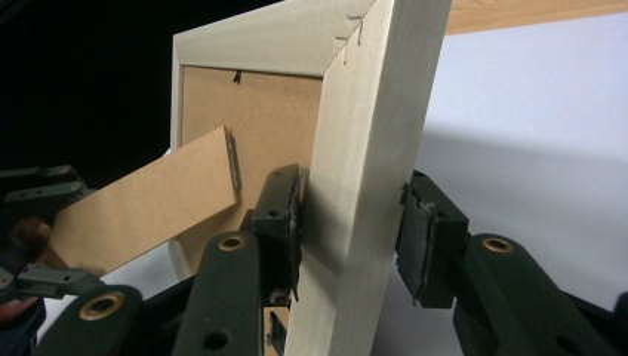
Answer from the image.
Tell me the distance from the viewpoint to the spot at pixel 71,335. Report lengths in cm. A rough figure will do. Answer in a sentence.

I'd say 5 cm.

Please compare the spot at pixel 323,94 and the spot at pixel 255,83 and say which is nearer to the camera. Tell me briefly.

The spot at pixel 323,94, by the look of it.

Depth of the spot at pixel 381,101 from the viewer? Report lengths in cm. A rough figure will do. Tell me briefly.

Estimated at 8 cm.

Estimate depth: the spot at pixel 522,126. Report lengths in cm. A rough figure will do. Tell me briefly.

Roughly 20 cm.

the spot at pixel 339,340 vs the spot at pixel 609,289, which is further away
Tell me briefly.

The spot at pixel 609,289, I'd say.

